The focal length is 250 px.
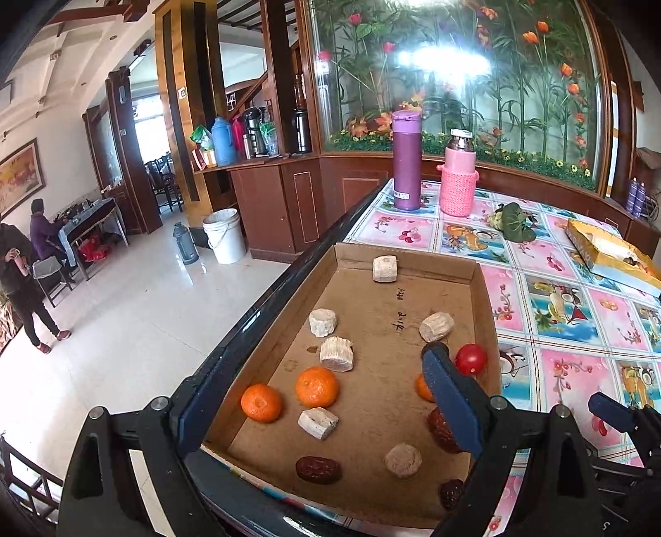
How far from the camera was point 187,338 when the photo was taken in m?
1.299

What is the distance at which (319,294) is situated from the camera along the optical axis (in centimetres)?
32.4

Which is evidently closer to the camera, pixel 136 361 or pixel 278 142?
pixel 136 361

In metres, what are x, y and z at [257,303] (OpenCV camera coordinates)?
(-0.099, 0.035, 0.340)

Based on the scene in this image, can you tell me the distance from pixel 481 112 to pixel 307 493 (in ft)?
5.209

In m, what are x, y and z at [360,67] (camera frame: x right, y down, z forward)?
(0.172, -1.182, 1.055)

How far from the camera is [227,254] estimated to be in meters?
1.872

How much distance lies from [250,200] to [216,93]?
3.624 feet

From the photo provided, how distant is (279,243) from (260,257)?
0.822ft

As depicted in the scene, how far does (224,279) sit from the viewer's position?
5.740ft

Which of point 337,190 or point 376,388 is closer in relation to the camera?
point 376,388

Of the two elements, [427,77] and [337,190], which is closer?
[427,77]

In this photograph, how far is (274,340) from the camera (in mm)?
240

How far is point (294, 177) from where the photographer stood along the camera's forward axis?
146.4 cm

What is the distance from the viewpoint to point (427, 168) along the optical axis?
120.3cm

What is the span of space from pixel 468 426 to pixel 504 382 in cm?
19.1

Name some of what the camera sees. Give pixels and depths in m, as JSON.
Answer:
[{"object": "cardboard tray", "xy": [407, 259], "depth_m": 0.330}, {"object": "pink-sleeved bottle", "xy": [458, 178], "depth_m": 0.443}, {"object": "purple flask", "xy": [407, 160], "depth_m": 0.479}, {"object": "red tomato", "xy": [471, 359], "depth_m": 0.195}]

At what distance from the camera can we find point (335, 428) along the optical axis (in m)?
0.182
